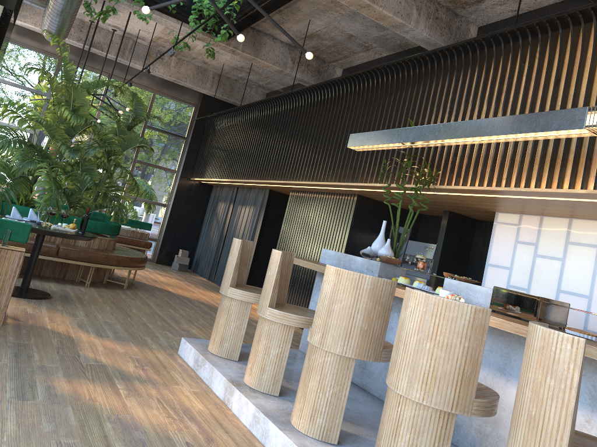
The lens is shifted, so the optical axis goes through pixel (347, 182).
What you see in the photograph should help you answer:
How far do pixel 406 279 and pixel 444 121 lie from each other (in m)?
1.91

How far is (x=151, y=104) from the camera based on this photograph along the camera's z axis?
11.7m

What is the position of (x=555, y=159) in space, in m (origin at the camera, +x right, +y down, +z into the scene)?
(1.66, -0.18, 4.14)

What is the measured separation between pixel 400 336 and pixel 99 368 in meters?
2.46

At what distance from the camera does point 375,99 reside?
651 centimetres

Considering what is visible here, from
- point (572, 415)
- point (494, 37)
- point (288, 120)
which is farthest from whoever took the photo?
point (288, 120)

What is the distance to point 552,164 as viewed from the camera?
4116 millimetres

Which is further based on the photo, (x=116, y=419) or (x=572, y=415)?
(x=116, y=419)

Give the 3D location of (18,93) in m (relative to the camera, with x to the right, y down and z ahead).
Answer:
(-6.58, -1.78, 10.34)

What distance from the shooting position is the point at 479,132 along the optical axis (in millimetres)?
4014

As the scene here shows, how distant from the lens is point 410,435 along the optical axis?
233cm

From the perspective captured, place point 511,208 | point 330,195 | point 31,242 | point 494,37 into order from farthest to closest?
point 330,195, point 31,242, point 511,208, point 494,37

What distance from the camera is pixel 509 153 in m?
4.57

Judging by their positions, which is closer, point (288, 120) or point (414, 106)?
point (414, 106)

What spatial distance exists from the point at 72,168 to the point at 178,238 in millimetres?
4512

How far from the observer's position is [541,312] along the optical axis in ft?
10.4

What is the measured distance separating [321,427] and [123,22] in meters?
9.11

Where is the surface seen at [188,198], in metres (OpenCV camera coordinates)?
(-3.70, 0.37, 11.98)

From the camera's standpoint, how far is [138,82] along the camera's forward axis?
1147 cm

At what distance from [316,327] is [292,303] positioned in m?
4.83

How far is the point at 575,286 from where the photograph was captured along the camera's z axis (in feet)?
15.7

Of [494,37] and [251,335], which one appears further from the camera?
[251,335]

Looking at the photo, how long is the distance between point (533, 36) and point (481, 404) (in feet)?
11.1
